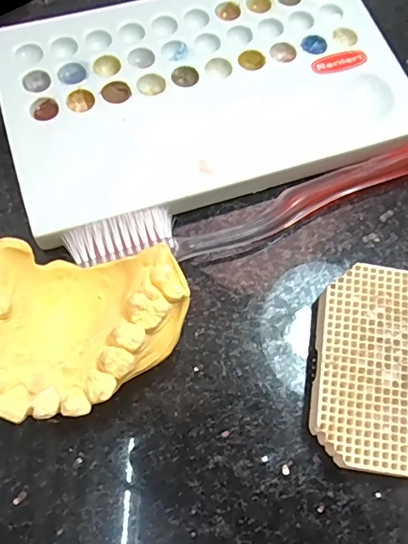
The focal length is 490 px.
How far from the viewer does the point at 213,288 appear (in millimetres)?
171

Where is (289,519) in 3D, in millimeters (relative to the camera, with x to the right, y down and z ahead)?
(26, 75, 143)

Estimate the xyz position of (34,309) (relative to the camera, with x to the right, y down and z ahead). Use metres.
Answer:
(-0.050, 0.011, 0.141)

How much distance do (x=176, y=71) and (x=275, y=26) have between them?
47 mm

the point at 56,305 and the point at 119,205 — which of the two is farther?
the point at 119,205

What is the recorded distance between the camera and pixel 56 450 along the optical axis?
146mm

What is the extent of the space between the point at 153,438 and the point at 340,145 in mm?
124

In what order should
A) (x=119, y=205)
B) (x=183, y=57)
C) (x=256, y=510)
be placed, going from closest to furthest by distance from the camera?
(x=256, y=510) → (x=119, y=205) → (x=183, y=57)

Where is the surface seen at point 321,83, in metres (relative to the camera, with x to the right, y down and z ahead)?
(0.046, -0.073, 0.194)

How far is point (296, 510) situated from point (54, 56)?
0.602ft

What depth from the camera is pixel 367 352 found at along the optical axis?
155 mm

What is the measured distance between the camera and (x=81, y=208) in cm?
16.7

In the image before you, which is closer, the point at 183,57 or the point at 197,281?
the point at 197,281

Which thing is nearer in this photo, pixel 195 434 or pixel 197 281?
pixel 195 434

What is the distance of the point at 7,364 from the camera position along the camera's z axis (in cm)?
12.8

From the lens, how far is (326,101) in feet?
0.628

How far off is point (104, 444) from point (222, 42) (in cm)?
15.8

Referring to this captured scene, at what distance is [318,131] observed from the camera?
186 millimetres

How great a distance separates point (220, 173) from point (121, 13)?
0.272 ft

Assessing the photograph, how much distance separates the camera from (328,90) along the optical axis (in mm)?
193

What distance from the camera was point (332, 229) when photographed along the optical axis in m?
0.182

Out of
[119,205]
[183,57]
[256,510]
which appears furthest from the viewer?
[183,57]

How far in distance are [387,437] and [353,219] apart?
80 mm
